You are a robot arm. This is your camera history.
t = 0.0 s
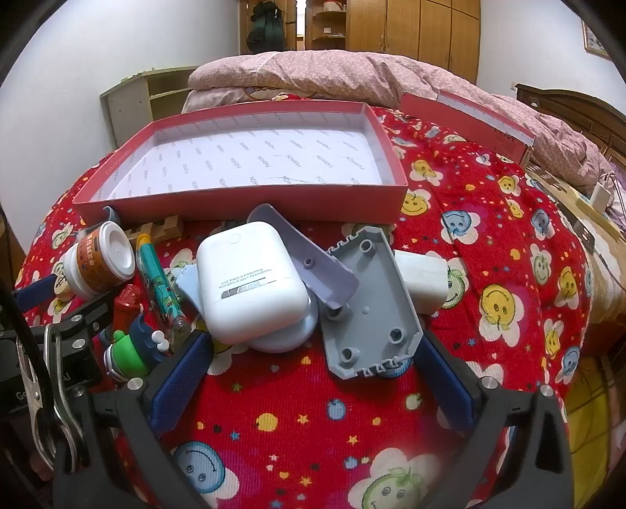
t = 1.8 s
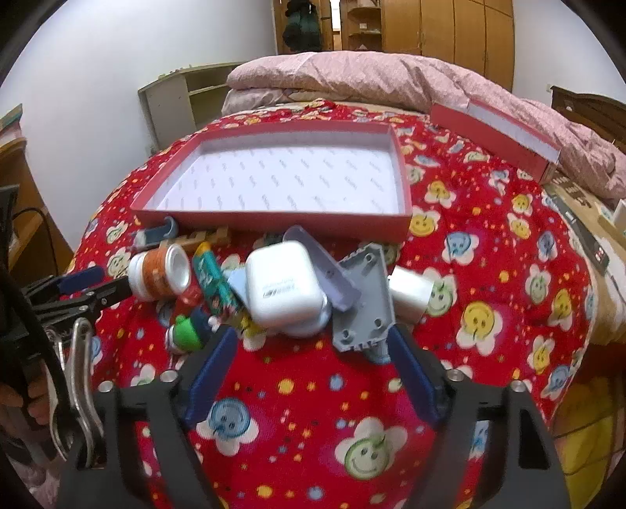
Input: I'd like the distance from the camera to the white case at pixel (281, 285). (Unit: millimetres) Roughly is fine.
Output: About 138 mm
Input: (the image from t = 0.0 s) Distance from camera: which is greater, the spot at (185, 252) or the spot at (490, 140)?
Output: The spot at (490, 140)
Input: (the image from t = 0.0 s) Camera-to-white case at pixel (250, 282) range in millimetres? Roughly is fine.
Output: About 89 mm
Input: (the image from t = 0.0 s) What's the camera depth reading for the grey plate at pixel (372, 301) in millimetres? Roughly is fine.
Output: About 103 mm
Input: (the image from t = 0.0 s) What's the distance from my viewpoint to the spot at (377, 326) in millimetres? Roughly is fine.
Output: About 98 mm
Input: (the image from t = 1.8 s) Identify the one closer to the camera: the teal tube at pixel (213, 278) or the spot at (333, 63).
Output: The teal tube at pixel (213, 278)
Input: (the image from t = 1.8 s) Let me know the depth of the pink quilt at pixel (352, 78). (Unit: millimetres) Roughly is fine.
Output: About 613 mm
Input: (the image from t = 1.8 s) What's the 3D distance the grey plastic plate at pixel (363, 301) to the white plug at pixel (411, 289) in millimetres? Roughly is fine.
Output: About 31 mm
